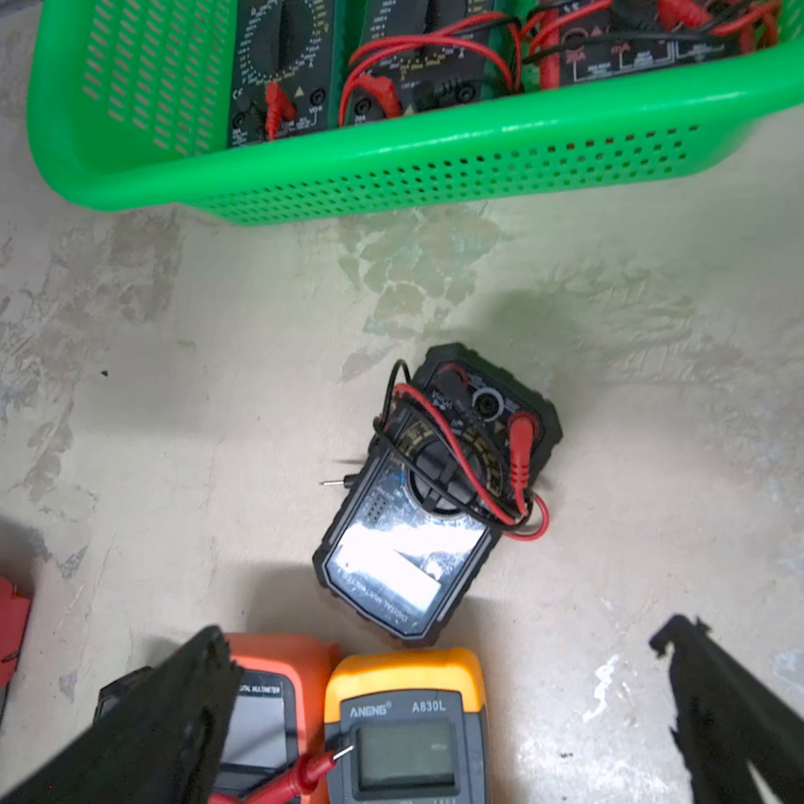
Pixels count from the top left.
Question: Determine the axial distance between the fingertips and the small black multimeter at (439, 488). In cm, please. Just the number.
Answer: 8.8

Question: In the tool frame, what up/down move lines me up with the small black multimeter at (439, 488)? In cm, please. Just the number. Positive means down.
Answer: 2.6

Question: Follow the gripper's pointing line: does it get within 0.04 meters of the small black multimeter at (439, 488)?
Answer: Yes

